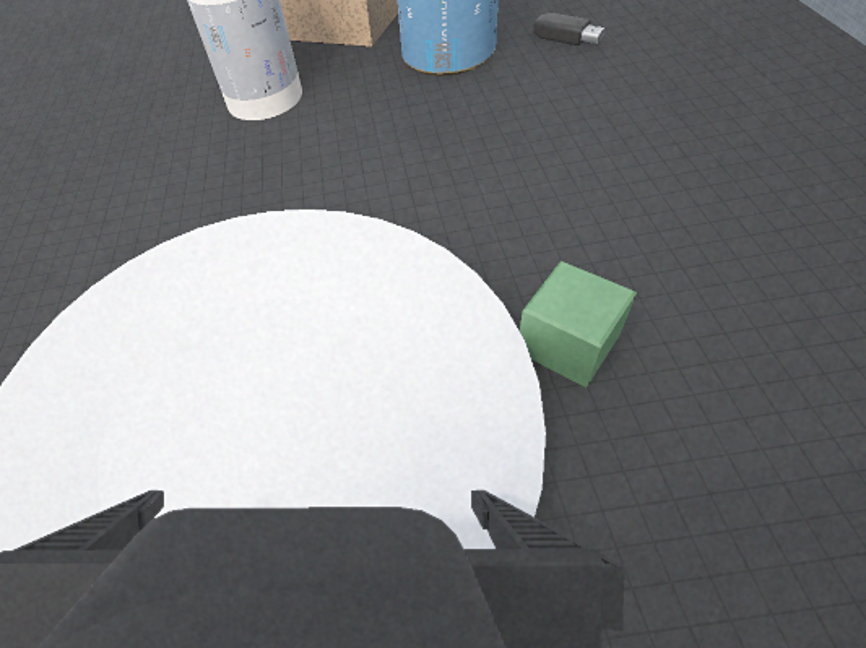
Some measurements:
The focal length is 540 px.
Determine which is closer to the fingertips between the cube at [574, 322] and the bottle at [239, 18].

cube

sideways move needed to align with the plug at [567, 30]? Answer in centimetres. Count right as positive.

+15.5

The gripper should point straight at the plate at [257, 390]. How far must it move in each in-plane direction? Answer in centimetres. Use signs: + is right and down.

-3.1, -1.7

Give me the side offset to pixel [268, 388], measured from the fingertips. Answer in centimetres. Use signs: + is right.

-2.6

